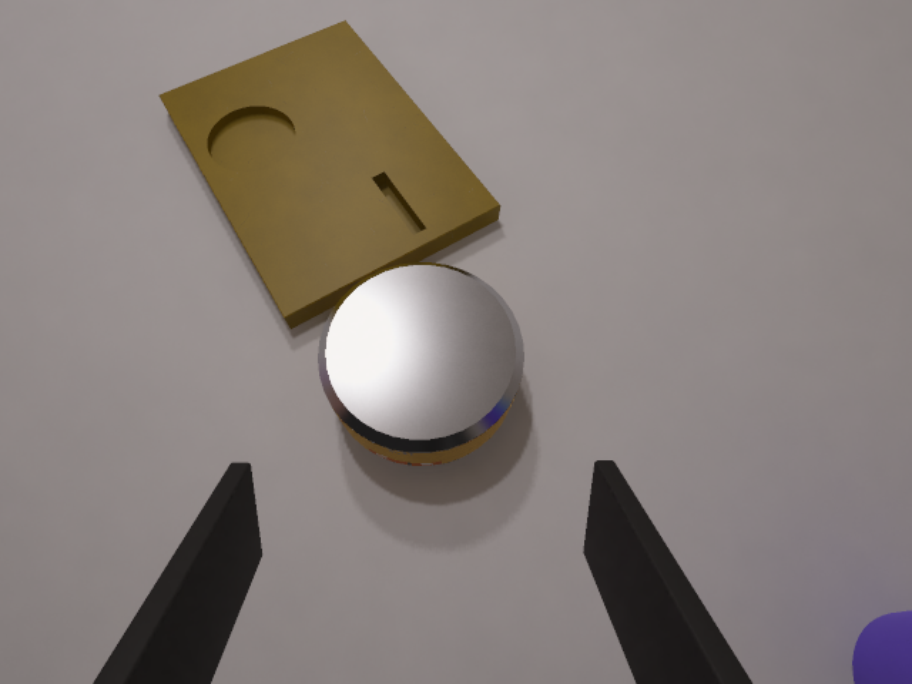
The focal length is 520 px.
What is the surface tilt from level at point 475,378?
0°
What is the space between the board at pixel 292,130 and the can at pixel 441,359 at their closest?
0.012 m
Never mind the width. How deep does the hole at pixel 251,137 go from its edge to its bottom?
0.005 m
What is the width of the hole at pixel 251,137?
0.048 m
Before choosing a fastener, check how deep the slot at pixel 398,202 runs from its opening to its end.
0.009 m
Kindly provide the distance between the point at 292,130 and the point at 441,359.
0.176 m
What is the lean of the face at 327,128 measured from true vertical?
90°
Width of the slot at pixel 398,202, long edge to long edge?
0.008 m
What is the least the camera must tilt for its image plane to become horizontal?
24°
